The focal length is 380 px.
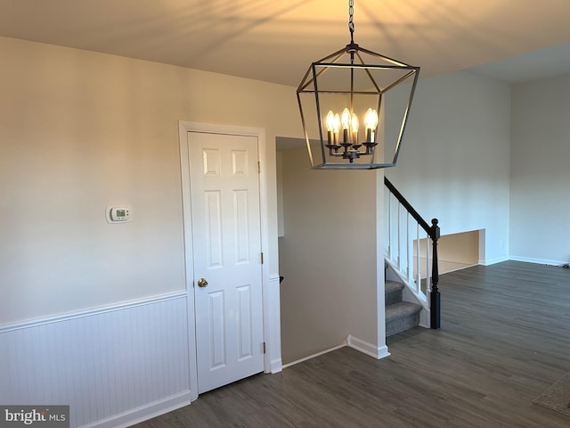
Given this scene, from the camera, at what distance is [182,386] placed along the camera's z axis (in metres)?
2.91

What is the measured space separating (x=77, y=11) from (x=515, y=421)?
361 cm

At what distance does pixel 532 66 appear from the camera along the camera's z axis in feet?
21.6

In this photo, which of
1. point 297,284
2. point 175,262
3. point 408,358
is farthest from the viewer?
point 297,284

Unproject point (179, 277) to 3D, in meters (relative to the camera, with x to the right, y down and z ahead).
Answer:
(-0.80, 0.48, 2.89)

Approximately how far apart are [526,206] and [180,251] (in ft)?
24.5

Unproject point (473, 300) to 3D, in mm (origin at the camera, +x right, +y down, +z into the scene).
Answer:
(2596, 1197, 5246)

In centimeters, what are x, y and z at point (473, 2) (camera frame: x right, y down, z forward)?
(92, -104, 187)

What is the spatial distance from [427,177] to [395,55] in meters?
3.77

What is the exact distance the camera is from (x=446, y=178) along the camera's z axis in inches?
252

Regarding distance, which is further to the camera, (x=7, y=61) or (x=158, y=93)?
(x=158, y=93)

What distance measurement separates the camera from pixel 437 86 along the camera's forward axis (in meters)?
6.18

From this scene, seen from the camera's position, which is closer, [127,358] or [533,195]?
[127,358]

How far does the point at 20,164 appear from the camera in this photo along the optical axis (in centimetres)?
226

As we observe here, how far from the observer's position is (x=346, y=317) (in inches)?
158

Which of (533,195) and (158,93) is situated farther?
(533,195)

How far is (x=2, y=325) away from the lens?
88.1 inches

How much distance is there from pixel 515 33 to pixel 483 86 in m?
5.56

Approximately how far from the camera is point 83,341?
8.21ft

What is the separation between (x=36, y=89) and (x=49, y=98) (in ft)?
0.25

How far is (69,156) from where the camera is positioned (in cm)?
241

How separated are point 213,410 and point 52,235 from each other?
1.68 metres

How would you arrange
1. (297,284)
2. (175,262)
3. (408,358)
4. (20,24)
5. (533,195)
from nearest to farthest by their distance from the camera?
(20,24), (175,262), (408,358), (297,284), (533,195)
